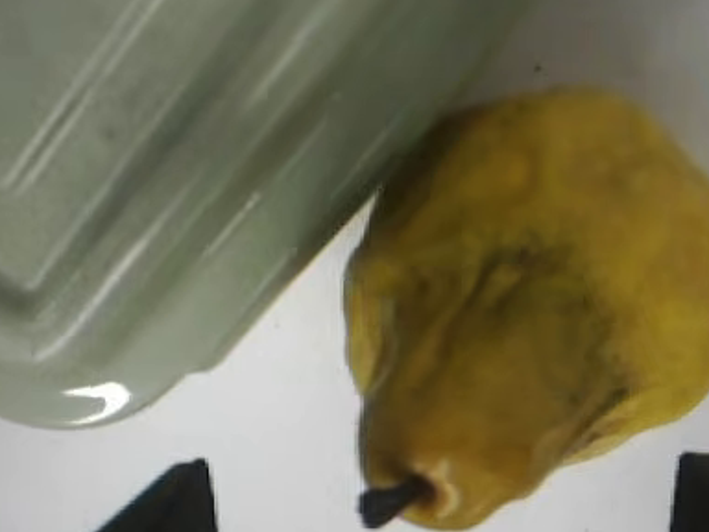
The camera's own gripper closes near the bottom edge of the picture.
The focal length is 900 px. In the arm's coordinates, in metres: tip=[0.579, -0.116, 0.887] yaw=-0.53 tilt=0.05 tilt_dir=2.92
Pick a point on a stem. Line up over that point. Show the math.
Stem: pixel (390, 503)
Spot straight below the gripper: (441, 491)
Gap right in the image ≈ -0.007 m
Gap up in the image ≈ 0.000 m
Image right, in the arm's axes = (cos(yaw), sin(yaw)) = (cos(-0.53), sin(-0.53)) = (0.863, -0.506)
Image up, in the arm's axes = (-sin(yaw), cos(yaw)) = (0.506, 0.863)
Move = gap right × image right + gap up × image up = -0.007 × (0.863, -0.506) + 0.000 × (0.506, 0.863) = (-0.006, 0.004) m
Goal = tip + move = (0.579, -0.116) + (-0.006, 0.004) = (0.573, -0.112) m
Distance to move = √((-0.006)² + 0.004²) = 0.007 m
Already lined up (within 0.02 m)? 0.007 < 0.02, so yes
